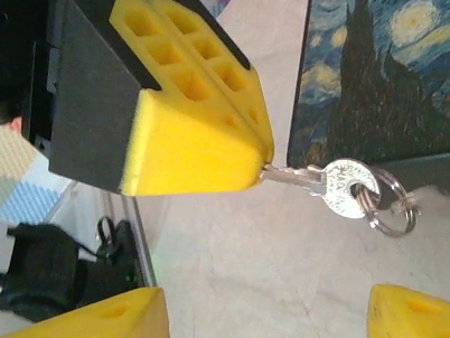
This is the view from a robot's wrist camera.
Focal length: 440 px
The key at [345, 185] — how far ahead of the fingertips along the approach axis (millimeters)? Answer in JSON.
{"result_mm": 36}
How far do I need to slide sideways to line up with the key at [345, 185] (millimeters)? Answer in JSON. Positive means right.
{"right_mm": 22}
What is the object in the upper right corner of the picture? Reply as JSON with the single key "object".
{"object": "a picture in the style of Van Gogh's Starry Night"}
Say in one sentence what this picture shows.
A silver key with a ring is at the tip of a yellow gripper finger, above a pale surface beside a Starry Night-style picture.
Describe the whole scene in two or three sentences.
A black and yellow gripper part reaches in from the top left, with a silver key on a metal ring at its tip. Behind it is a pale surface, with a swirling blue and yellow painting like Van Gogh's Starry Night at the upper right. Two more yellow pieces show along the bottom edge, and some black equipment is at the lower left.
